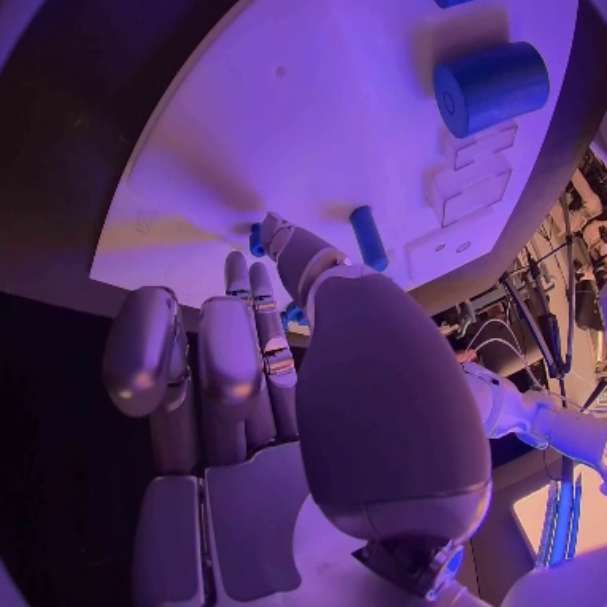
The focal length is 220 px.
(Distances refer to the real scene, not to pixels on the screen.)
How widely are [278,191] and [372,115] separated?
0.067 meters

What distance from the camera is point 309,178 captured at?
4.98 inches

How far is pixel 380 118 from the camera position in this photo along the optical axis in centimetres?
9.7

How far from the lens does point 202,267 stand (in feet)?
0.567

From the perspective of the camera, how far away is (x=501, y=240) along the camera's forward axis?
0.273 meters

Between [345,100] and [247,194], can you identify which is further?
[247,194]

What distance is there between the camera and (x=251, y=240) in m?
0.139

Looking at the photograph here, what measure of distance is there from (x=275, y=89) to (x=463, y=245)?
275 millimetres

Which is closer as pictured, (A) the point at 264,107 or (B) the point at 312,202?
(A) the point at 264,107

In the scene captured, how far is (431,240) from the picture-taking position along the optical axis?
211 mm

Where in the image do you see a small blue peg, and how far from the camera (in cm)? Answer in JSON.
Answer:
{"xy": [369, 235], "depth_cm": 13.6}

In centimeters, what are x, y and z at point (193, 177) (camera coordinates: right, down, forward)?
(-6.2, -5.7, 10.3)

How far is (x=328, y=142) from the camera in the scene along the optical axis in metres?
0.107

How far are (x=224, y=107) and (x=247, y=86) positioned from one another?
0.013 meters

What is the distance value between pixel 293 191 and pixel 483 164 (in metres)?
0.143

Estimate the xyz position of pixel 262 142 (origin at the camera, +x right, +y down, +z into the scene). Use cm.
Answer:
(-2.2, -6.8, 10.0)

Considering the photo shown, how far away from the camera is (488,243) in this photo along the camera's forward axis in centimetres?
26.3

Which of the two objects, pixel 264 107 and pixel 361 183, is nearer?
pixel 264 107
